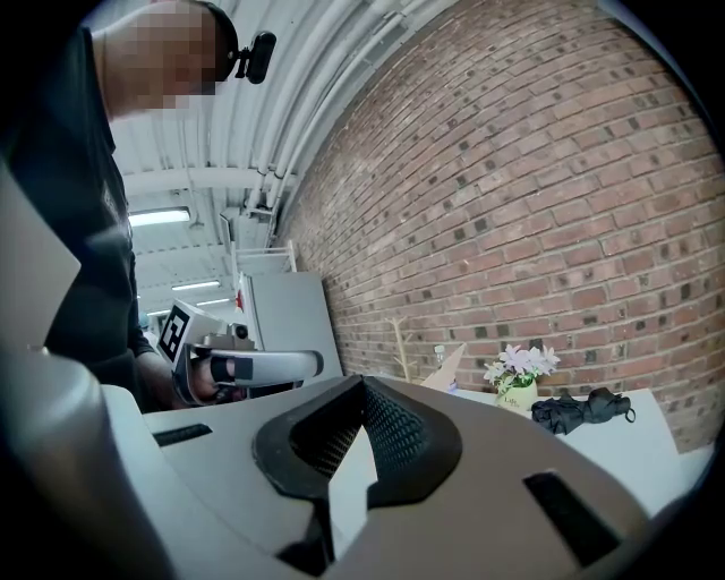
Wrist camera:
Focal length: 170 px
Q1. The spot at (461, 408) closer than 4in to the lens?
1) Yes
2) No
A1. 1

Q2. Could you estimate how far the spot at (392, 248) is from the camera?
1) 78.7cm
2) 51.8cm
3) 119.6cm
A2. 1

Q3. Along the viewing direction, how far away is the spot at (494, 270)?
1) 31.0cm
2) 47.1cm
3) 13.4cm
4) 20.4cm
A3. 2

